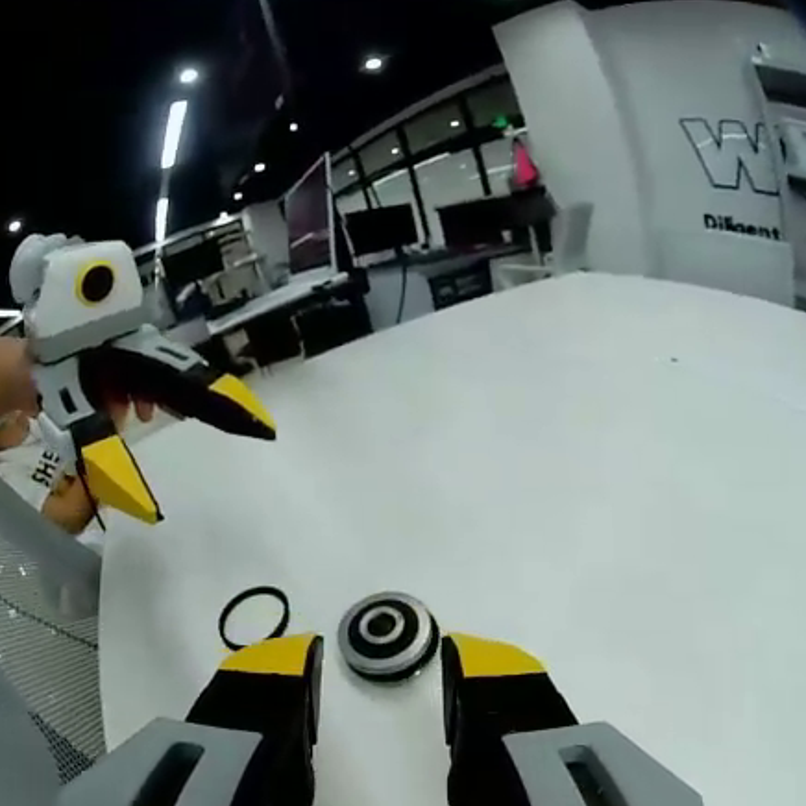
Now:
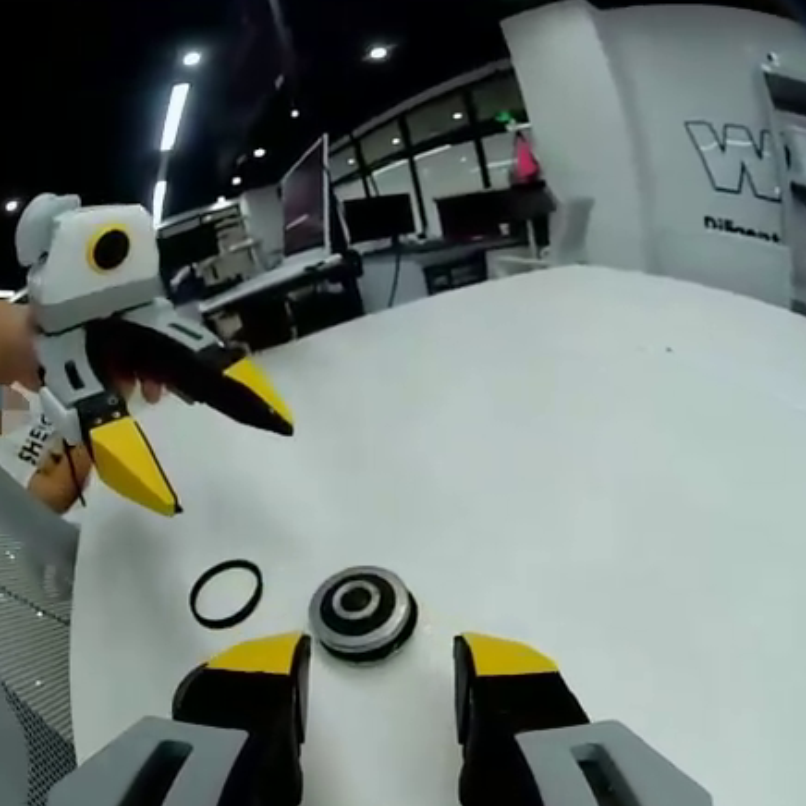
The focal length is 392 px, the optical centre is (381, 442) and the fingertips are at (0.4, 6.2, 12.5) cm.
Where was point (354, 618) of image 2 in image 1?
[380, 642]
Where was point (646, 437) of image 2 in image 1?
[650, 449]
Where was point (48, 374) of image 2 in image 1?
[45, 400]
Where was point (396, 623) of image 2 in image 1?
[419, 647]
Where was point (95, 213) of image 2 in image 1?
[81, 251]
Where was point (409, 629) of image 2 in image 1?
[431, 651]
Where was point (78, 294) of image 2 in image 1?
[70, 327]
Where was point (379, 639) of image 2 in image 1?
[404, 661]
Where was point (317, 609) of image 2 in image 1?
[344, 633]
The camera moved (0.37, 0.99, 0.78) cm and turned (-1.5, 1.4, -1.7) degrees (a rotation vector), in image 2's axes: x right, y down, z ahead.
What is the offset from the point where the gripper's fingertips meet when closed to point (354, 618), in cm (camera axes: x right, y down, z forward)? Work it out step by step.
Match in image 1: (380, 642)
Lens distortion: too large to triangulate
Depth ~ 14.0 cm
Right of the camera ~ -1.0 cm
Down from the camera ~ 6.8 cm
From the fingertips = (right, down, depth) - fingertips = (-1.0, 6.8, 14.0) - (0.4, 6.2, 12.5) = (-1.4, 0.6, 1.5) cm
Between the fingers? maybe
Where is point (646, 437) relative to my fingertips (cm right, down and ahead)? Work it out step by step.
Match in image 1: (650, 449)
Lens distortion: too large to triangulate
Depth ~ 23.1 cm
Right of the camera ~ 18.7 cm
Down from the camera ~ -0.4 cm
From the fingertips = (right, down, depth) - fingertips = (18.7, -0.4, 23.1) - (0.4, 6.2, 12.5) = (18.3, -6.6, 10.6) cm
Between the fingers? no
